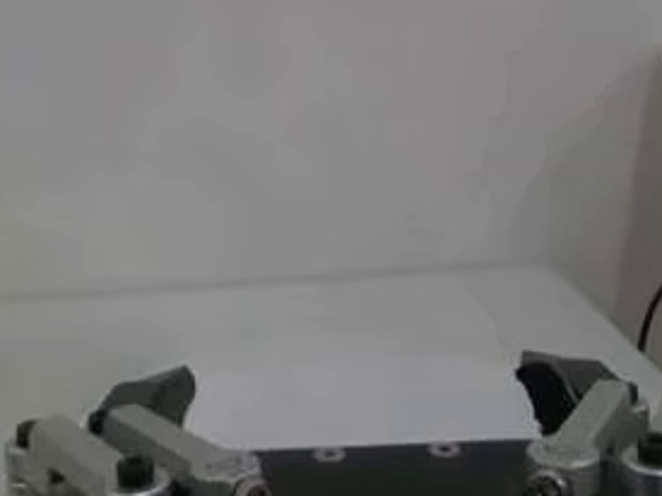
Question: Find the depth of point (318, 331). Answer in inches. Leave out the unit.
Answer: 26.7

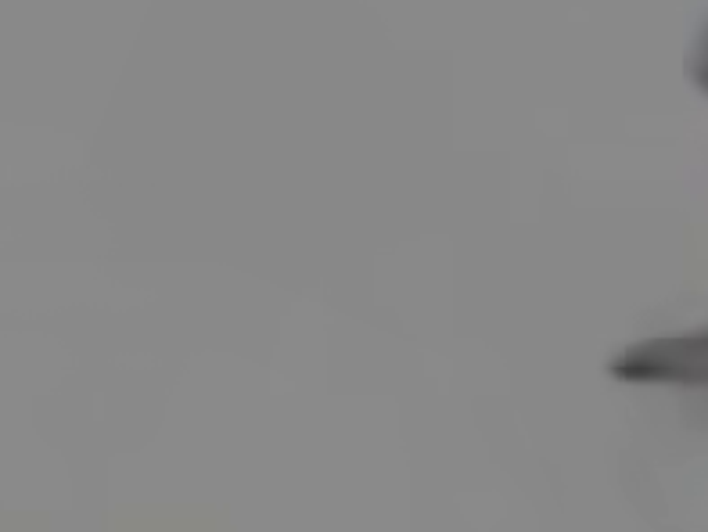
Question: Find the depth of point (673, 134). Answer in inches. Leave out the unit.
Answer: 26.9

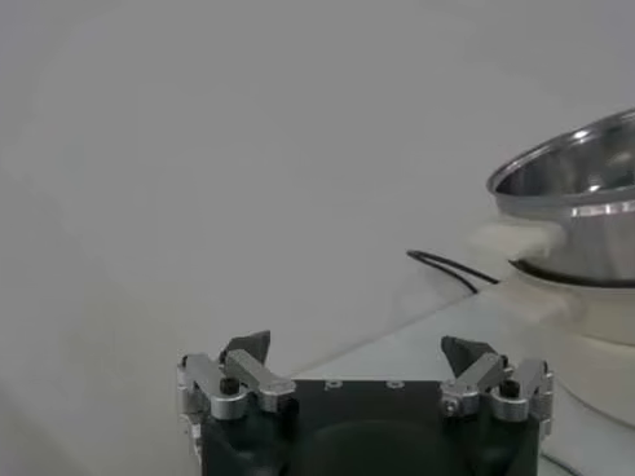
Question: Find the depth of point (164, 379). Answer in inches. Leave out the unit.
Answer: 23.2

